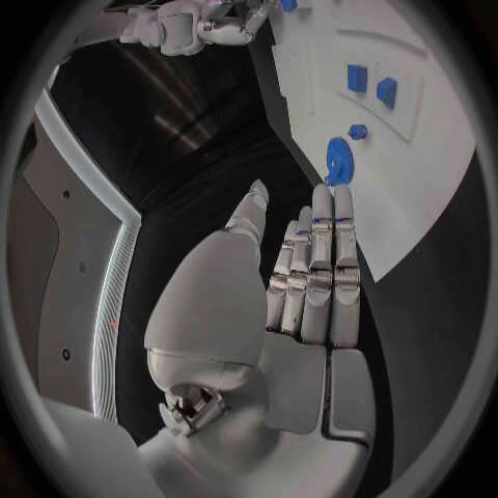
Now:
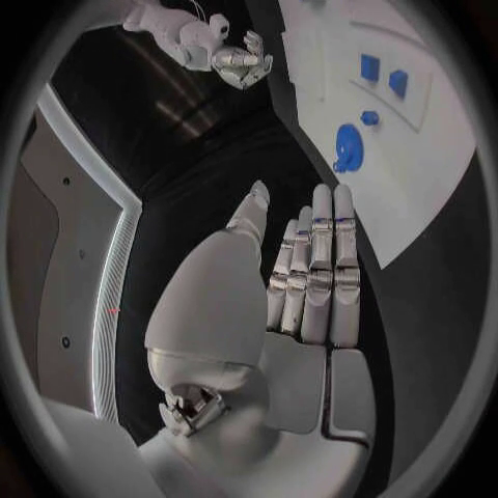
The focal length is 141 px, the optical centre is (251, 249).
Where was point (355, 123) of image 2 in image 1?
[344, 137]
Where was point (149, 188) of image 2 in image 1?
[149, 201]
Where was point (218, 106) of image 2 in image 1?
[214, 119]
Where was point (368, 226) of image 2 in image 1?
[361, 239]
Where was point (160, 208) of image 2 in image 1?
[159, 221]
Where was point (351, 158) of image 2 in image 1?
[341, 171]
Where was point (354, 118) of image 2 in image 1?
[343, 132]
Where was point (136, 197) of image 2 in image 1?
[135, 210]
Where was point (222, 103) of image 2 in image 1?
[218, 116]
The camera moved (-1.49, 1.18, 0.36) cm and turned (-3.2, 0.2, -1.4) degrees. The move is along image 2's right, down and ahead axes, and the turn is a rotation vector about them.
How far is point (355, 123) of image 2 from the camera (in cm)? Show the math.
Match in image 1: (344, 137)
Lens distortion: too large to triangulate
Depth by eye ≈ 13.7 cm
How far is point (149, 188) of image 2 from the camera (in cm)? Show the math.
Match in image 1: (149, 201)
Lens distortion: too large to triangulate
Depth by eye ≈ 121.2 cm
